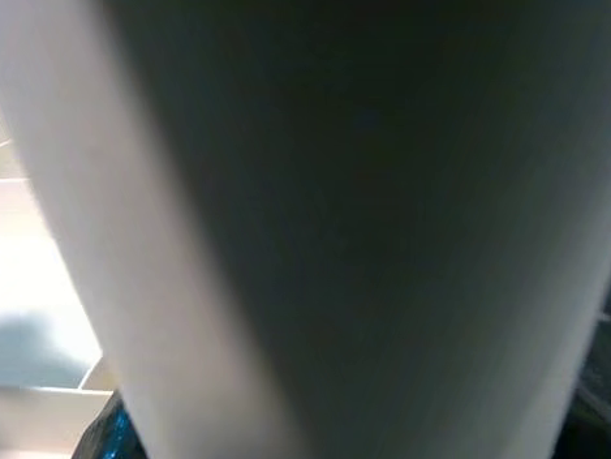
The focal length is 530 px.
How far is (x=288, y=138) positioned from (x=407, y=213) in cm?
1.2

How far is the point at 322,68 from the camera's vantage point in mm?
40

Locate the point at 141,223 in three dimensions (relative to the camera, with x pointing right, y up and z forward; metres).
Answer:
(-0.015, 0.001, 0.048)

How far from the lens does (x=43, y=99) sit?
0.05 m

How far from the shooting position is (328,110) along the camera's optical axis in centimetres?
4.1

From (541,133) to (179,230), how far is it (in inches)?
1.26

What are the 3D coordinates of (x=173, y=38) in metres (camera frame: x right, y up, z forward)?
(-0.010, 0.015, 0.040)

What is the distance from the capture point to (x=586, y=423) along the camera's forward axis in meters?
0.06

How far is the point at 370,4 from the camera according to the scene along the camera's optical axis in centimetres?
3.8

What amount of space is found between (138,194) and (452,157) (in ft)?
0.09

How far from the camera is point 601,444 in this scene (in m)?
0.06

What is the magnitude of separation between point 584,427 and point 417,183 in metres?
0.04

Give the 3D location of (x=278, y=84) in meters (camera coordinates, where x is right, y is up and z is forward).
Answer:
(-0.002, 0.011, 0.040)

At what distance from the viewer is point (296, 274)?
1.88 inches

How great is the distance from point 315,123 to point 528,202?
2.1 centimetres

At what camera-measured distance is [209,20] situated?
0.127 feet

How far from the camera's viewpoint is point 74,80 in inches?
1.69
